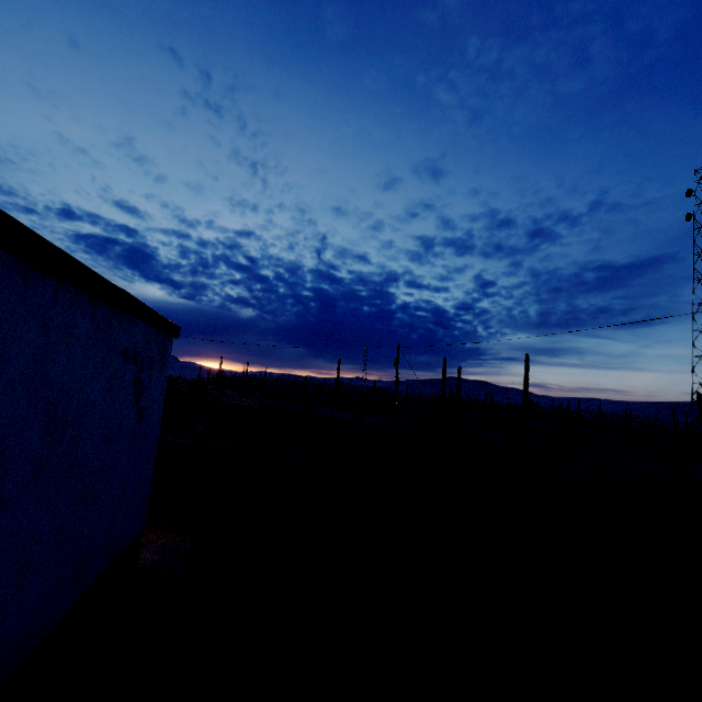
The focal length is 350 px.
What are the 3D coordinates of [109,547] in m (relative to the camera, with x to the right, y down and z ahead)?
(-3.89, 3.17, 5.65)

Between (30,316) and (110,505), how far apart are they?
362cm

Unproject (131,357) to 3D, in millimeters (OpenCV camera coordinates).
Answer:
(-3517, 96, 5613)

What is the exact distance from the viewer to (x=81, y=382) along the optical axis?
4262mm

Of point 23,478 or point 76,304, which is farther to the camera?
point 76,304

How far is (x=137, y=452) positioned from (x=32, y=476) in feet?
9.77

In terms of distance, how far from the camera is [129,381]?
568 cm

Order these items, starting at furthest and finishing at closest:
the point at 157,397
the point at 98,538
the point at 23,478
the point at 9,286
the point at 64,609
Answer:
the point at 157,397 → the point at 98,538 → the point at 64,609 → the point at 23,478 → the point at 9,286

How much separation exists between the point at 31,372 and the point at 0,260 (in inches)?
43.0

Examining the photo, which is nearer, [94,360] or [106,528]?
[94,360]

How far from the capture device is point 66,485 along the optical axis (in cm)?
420

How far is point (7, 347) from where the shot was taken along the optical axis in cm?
302

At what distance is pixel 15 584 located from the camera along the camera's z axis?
350 centimetres

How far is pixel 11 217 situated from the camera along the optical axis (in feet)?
9.17

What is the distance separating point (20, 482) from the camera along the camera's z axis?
3.39 meters

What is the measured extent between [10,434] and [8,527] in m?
0.91

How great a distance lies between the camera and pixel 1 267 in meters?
2.86

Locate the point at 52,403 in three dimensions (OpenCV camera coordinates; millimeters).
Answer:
(-3180, 554, 3734)

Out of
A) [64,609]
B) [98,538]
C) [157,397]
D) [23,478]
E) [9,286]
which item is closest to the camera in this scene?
[9,286]

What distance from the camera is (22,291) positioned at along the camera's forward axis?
312cm

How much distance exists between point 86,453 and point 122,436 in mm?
1099

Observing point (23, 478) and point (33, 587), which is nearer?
point (23, 478)

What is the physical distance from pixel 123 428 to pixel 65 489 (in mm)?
1539
